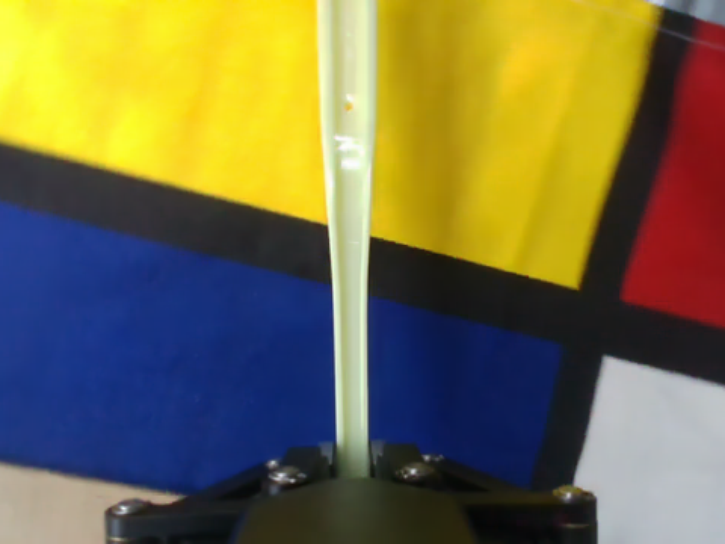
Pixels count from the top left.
* **measured depth of point 123,204:** 29.9 centimetres
* **range point 26,479 to point 500,321:** 22.0 centimetres
* **range to point 500,321:** 30.8 centimetres
* **depth at point 552,170:** 30.4 centimetres
* **point 251,420 z-depth:** 30.5 centimetres
* **direct distance point 123,204–point 511,460:** 20.7 centimetres
* **depth reading for point 511,460:** 31.1 centimetres
